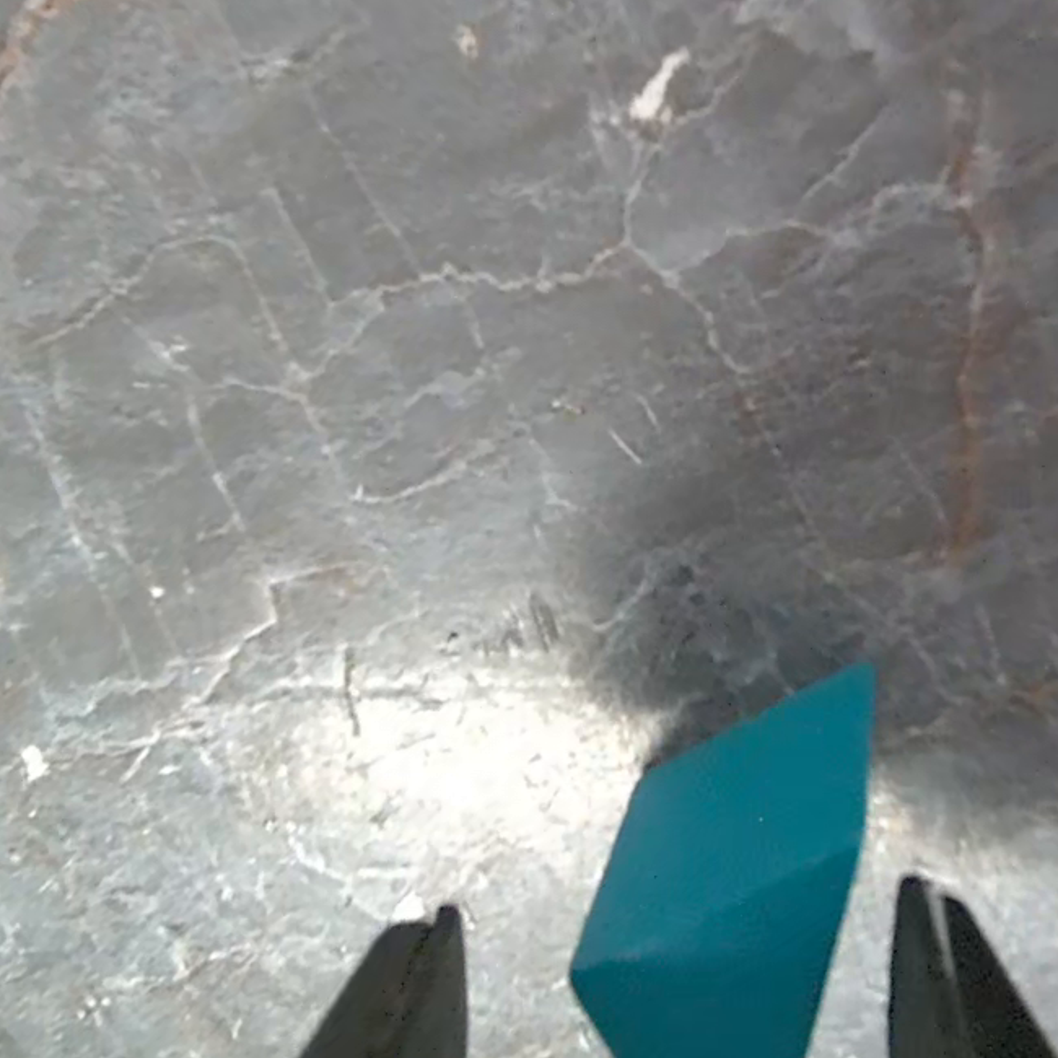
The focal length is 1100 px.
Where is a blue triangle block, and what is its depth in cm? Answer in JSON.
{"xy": [716, 1042], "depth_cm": 9.2}
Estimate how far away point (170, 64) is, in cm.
11.8
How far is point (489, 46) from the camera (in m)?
0.110
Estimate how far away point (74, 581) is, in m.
0.135
